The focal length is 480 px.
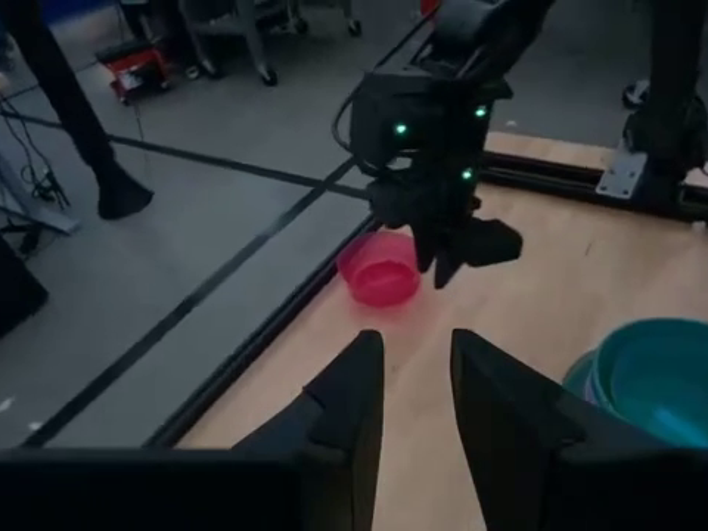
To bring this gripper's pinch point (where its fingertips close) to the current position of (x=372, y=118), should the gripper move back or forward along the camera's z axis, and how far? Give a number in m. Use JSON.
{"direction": "forward", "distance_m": 0.288}

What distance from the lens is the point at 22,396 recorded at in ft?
5.346

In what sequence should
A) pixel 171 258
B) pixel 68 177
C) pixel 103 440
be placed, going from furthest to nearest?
pixel 68 177 → pixel 171 258 → pixel 103 440

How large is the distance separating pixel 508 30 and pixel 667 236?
441mm

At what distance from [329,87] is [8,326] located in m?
2.394

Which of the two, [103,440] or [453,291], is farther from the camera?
[103,440]

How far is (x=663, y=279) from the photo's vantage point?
1.933 ft

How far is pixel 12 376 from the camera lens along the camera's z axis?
1704mm

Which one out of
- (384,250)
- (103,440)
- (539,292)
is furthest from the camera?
(103,440)

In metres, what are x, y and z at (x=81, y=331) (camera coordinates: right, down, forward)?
(-1.021, 0.247, 1.831)

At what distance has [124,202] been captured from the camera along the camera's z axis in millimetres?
2448

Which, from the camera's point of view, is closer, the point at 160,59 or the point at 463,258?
the point at 463,258

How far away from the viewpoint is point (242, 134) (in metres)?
2.970

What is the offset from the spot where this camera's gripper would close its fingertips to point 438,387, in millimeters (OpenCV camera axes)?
(79, 115, 417)

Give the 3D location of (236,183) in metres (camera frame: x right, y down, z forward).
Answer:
(-0.604, -0.423, 2.510)

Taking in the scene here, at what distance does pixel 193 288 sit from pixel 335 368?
1.938m

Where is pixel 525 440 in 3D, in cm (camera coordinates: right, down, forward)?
(2.4, 2.4, 6.5)

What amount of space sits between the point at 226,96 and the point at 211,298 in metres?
2.190

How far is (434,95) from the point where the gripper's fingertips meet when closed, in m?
0.335

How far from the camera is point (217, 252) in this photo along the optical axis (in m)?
2.076

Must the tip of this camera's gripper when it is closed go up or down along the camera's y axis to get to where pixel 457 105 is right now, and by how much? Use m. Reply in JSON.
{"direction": "up", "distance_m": 0.159}

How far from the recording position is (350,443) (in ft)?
0.195

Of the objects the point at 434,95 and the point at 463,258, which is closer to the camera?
the point at 434,95

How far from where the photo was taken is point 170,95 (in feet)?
12.198

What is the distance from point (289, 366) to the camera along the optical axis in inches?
22.88

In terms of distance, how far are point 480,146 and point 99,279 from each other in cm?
202.4

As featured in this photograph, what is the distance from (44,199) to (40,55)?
900 mm
